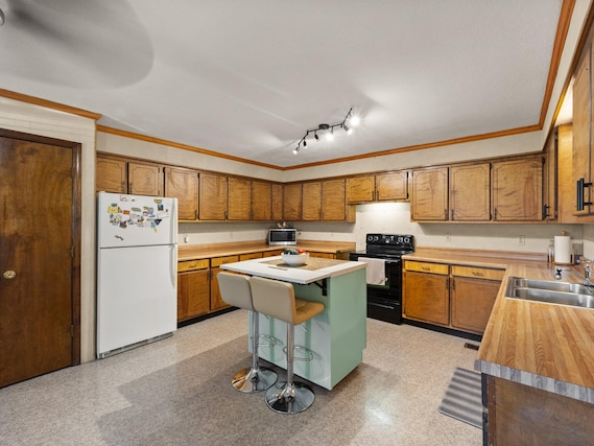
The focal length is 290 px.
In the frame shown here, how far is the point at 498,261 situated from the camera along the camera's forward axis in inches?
133

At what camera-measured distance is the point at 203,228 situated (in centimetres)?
476

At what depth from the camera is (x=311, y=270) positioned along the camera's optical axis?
2.35m

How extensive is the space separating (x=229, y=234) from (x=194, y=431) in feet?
11.4

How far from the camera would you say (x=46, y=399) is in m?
2.36

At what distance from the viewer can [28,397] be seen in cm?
240

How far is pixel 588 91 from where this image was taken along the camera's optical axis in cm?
125

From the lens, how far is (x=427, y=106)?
2.68 m

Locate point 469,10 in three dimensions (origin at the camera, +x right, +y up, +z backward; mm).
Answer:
(911, 1117, -1484)

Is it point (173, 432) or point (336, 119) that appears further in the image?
point (336, 119)

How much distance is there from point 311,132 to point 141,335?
3027 millimetres

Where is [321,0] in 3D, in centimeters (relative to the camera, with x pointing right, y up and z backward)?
(12, 112, -144)

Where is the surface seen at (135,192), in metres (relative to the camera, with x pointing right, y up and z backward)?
(-2.02, 0.38, -3.69)

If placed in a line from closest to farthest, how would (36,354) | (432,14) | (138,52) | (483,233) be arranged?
(432,14), (138,52), (36,354), (483,233)

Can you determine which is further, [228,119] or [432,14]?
[228,119]

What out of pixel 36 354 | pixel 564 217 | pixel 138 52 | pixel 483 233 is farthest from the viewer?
pixel 483 233

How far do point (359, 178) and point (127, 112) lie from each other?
10.7 feet

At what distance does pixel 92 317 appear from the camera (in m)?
3.00

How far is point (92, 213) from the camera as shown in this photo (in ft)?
9.85

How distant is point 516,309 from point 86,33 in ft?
9.50

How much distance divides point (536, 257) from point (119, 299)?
4.80m

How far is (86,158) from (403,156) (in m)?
3.95

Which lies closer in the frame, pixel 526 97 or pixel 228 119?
pixel 526 97
